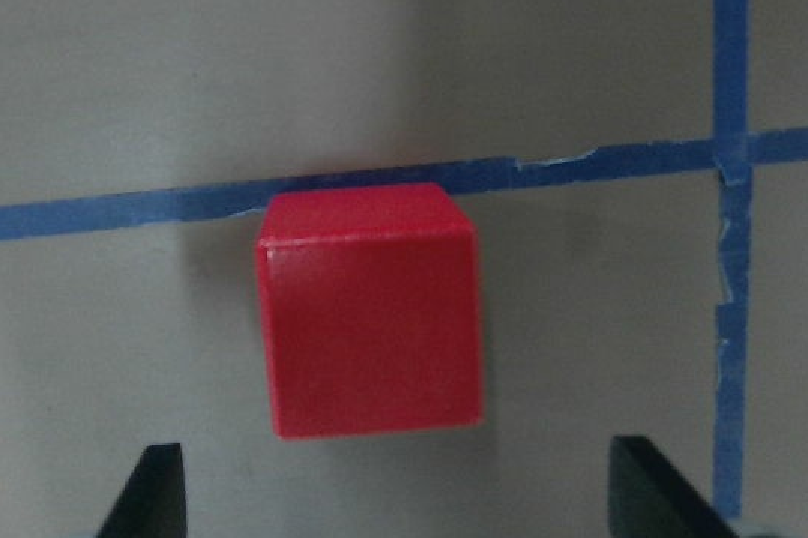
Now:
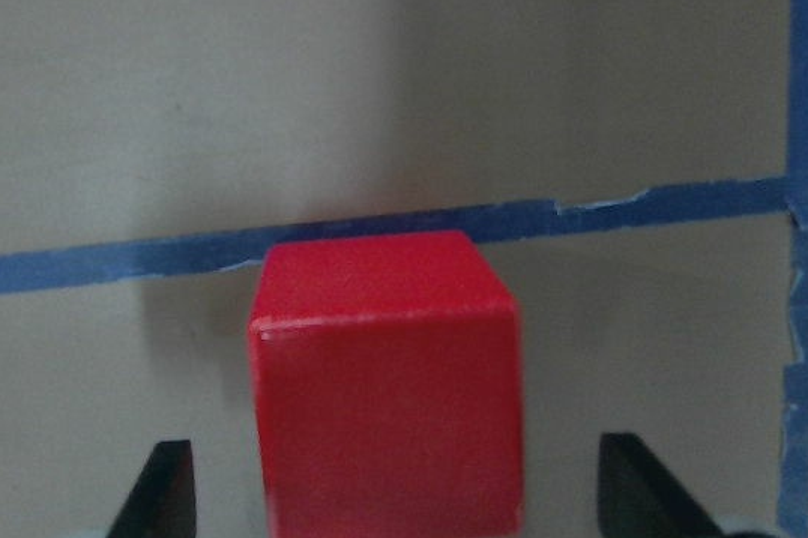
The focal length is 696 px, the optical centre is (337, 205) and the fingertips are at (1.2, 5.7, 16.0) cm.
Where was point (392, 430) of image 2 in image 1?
[372, 331]
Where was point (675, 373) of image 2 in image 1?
[621, 310]
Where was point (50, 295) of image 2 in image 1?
[83, 237]
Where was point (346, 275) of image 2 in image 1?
[336, 210]
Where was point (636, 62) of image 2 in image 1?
[583, 40]
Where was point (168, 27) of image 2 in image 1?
[187, 8]
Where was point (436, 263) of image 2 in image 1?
[411, 202]
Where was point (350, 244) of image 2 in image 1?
[341, 192]
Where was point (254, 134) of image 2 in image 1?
[259, 99]
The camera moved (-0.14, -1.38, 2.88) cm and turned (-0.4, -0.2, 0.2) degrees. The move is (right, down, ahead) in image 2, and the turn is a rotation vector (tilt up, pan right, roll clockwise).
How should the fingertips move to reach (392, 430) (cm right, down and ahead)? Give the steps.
Same point in image 1: (372, 331)
Lens distortion: small
With the camera's turn undone = (372, 331) rotated by (0.4, 0.2, -0.2) degrees = (375, 326)
Shift in y = 326 - 430 = -104 px
Pixels from centre = 326 - 205 = 121 px
Depth = (focal length · move down - pixels from centre · move ahead) / shift = (696 · (-1.38) - 121 · 2.88) / (-104) = (-960.48 - 348.48) / (-104) = -1308.96 / (-104) = 12.6 cm
Right of the camera = (x - centre x) · depth / focal length = (392 - 337) · 12.6 / 696 = 1.0 cm
Down from the camera = (y - centre y) · depth / focal length = (430 - 205) · 12.6 / 696 = 4.1 cm
From the fingertips = (right, down, depth) - fingertips = (1.0, 4.1, 12.6) - (1.2, 5.7, 16.0) = (-0.2, -1.6, -3.4) cm
Would the fingertips close on that exact spot? no
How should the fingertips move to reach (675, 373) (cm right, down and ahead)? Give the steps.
Same point in image 1: (621, 310)
Lens distortion: small
With the camera's turn undone = (621, 310) rotated by (0.4, 0.2, -0.2) degrees = (624, 304)
Shift in y = 304 - 373 = -69 px
Pixels from centre = 304 - 205 = 99 px
Depth = (focal length · move down - pixels from centre · move ahead) / shift = (696 · (-1.38) - 99 · 2.88) / (-69) = (-960.48 - 285.12) / (-69) = -1245.6 / (-69) = 18.1 cm
Right of the camera = (x - centre x) · depth / focal length = (675 - 337) · 18.1 / 696 = 8.8 cm
Down from the camera = (y - centre y) · depth / focal length = (373 - 205) · 18.1 / 696 = 4.4 cm
From the fingertips = (right, down, depth) - fingertips = (8.8, 4.4, 18.1) - (1.2, 5.7, 16.0) = (7.6, -1.3, 2.1) cm
Would the fingertips close on that exact spot? no
